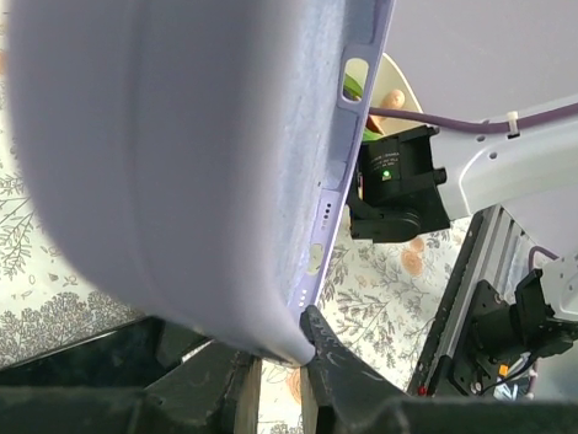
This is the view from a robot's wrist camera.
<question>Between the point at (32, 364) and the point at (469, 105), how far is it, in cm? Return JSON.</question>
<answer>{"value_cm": 73.3}</answer>
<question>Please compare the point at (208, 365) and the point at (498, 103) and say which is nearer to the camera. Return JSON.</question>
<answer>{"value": "point at (208, 365)"}</answer>
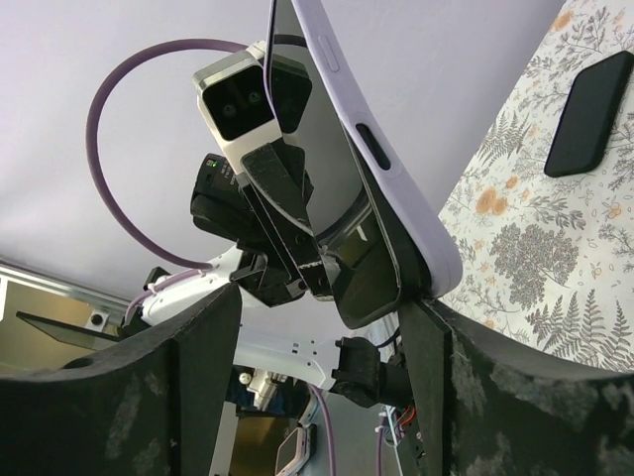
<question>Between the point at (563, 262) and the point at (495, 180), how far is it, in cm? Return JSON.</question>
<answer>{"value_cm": 21.8}</answer>
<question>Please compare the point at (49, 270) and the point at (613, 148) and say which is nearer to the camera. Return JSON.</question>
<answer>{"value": "point at (613, 148)"}</answer>
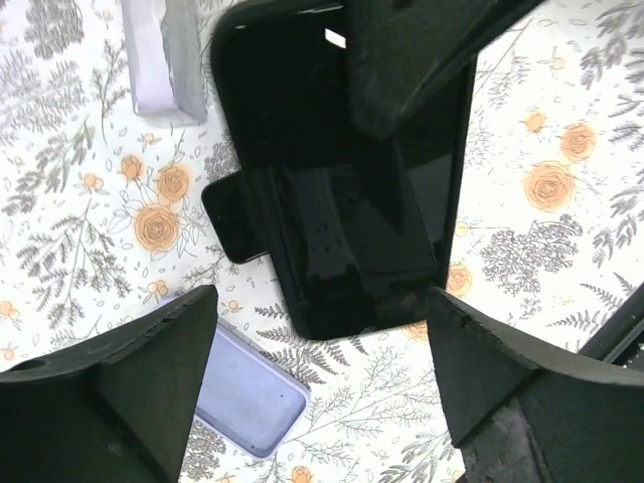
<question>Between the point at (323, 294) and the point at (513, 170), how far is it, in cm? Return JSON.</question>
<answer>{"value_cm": 23.0}</answer>
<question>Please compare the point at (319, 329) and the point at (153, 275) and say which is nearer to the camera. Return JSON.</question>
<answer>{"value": "point at (319, 329)"}</answer>
